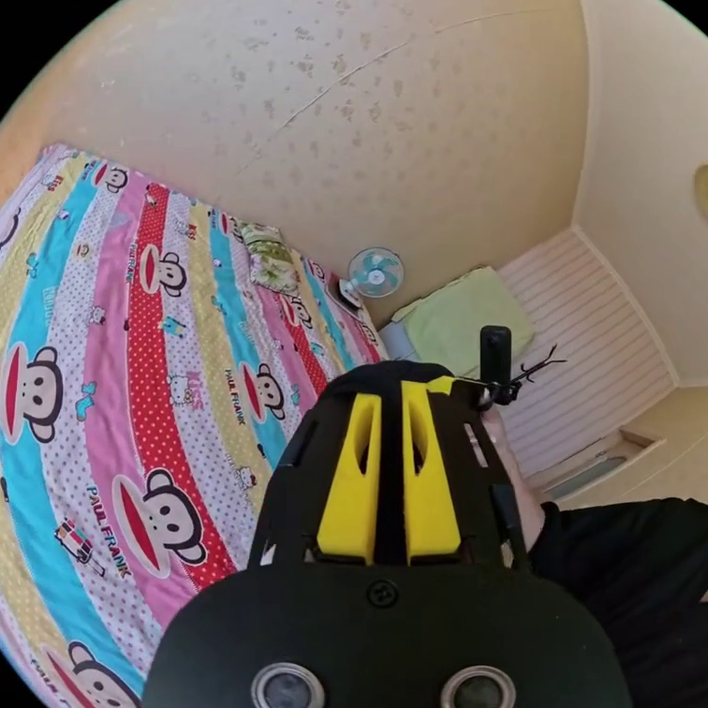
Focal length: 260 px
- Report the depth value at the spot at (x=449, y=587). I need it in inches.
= 1.5
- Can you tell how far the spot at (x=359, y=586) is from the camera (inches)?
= 1.7
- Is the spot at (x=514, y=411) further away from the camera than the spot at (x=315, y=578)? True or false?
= true
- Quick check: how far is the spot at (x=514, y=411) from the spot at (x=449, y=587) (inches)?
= 103.9
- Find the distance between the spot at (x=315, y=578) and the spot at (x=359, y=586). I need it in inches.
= 0.4
